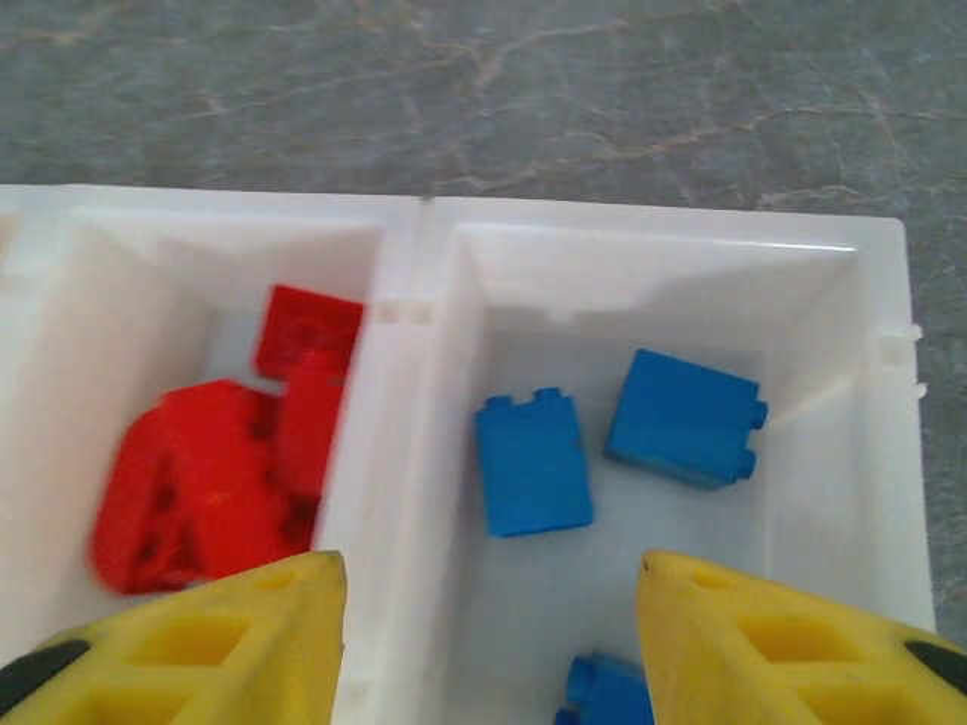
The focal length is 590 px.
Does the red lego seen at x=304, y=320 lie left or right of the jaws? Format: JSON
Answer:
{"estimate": "left"}
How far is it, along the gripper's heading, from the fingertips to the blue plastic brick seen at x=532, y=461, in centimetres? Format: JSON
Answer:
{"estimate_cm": 8.0}
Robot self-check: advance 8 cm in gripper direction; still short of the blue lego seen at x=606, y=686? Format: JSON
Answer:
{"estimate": false}
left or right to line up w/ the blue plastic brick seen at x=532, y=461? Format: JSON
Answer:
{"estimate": "right"}
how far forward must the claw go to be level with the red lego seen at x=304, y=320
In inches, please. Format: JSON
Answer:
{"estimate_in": 4.9}
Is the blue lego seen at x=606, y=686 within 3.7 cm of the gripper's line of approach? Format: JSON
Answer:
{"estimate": false}
